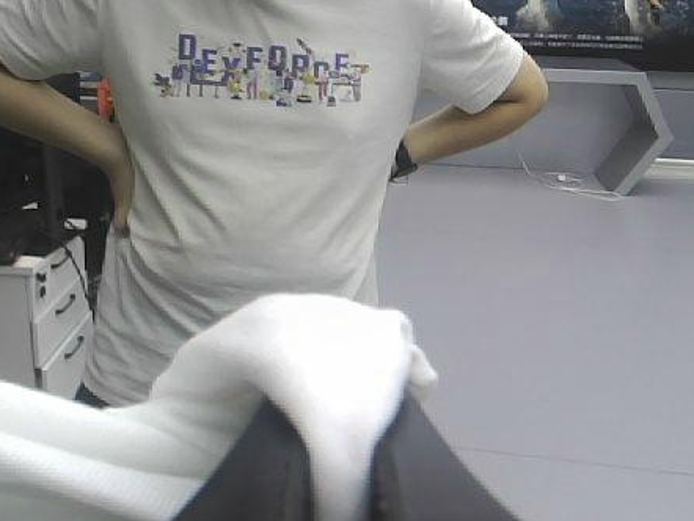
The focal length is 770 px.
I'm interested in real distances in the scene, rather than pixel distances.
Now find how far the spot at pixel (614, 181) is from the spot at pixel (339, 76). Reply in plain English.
Straight line: 361 cm.
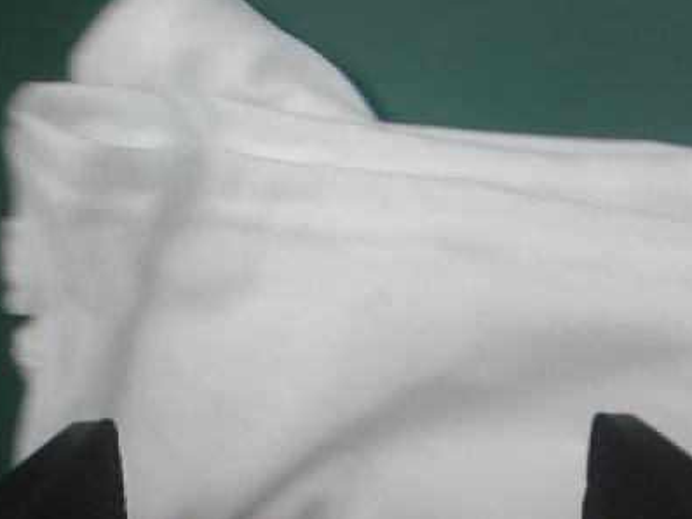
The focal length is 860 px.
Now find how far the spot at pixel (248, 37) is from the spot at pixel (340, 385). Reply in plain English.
Straight line: 12 cm.
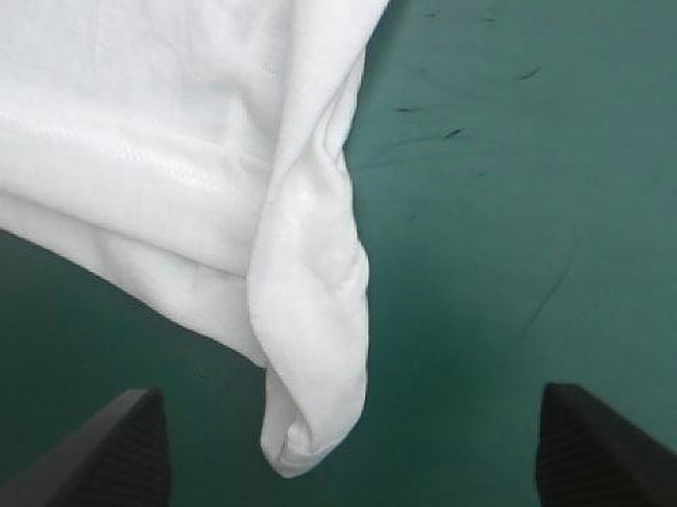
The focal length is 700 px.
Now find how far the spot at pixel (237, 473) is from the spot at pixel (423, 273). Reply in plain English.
Straight line: 10 cm.
